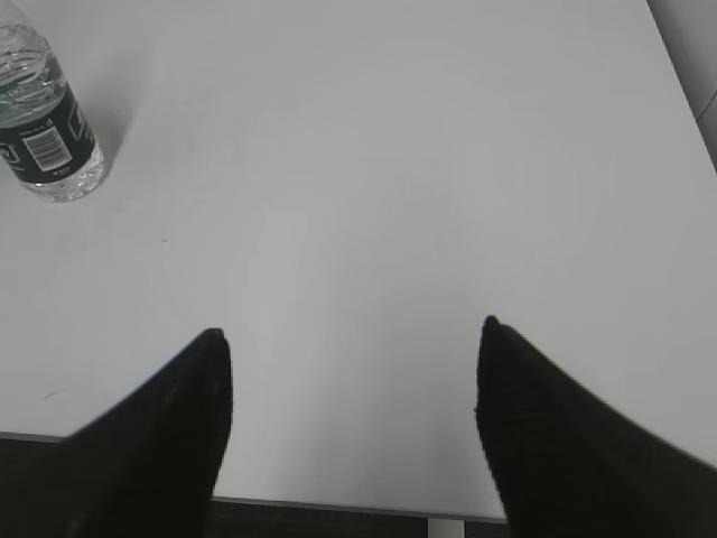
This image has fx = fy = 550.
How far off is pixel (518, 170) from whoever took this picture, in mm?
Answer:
444 millimetres
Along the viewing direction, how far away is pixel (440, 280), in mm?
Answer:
382 millimetres
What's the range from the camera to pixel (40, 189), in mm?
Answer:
397 millimetres
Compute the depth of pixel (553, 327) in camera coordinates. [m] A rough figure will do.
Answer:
0.37 metres
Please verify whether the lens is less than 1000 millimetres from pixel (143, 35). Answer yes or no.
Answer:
yes
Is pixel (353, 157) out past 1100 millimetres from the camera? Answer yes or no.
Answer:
no
